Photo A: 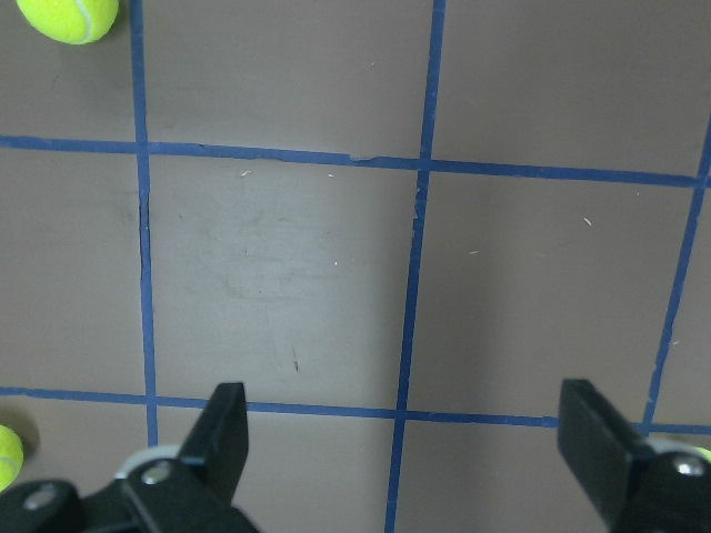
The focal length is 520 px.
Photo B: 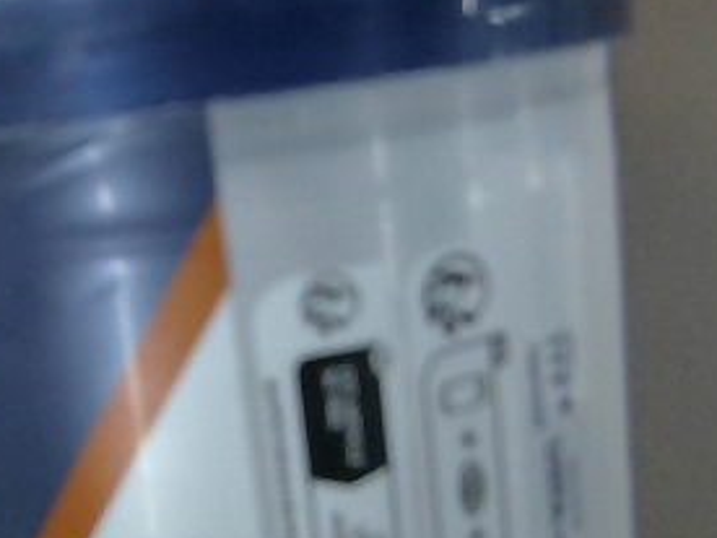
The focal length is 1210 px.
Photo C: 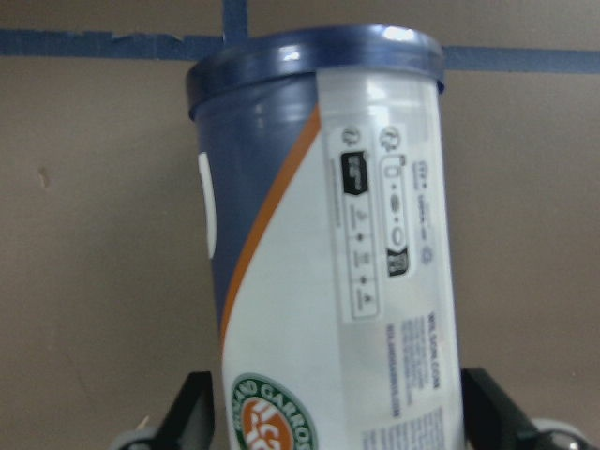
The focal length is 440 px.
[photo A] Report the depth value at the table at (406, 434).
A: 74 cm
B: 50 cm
B
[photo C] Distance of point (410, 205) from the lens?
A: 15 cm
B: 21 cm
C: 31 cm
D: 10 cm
D
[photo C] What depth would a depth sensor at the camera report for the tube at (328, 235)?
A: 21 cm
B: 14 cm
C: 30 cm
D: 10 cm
D
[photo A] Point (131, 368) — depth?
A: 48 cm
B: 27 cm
A
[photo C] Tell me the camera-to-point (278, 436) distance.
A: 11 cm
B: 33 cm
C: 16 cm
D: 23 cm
A
